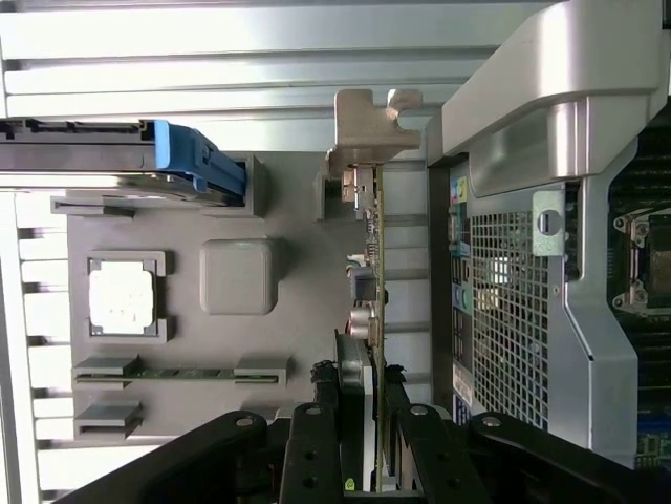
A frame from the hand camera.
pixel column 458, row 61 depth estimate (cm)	30
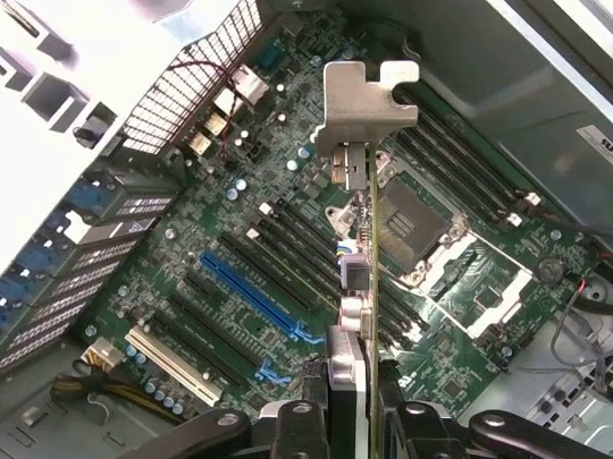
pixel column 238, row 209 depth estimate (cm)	34
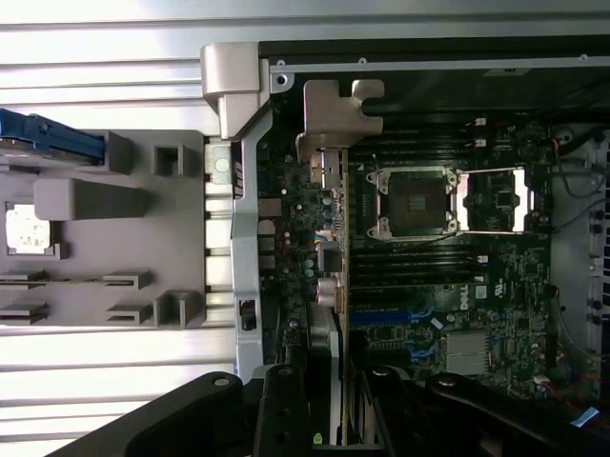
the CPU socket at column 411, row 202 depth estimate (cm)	38
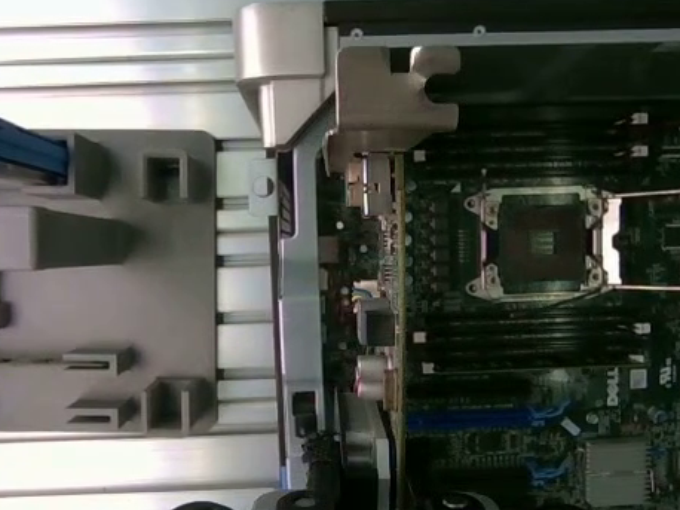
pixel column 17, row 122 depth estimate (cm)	40
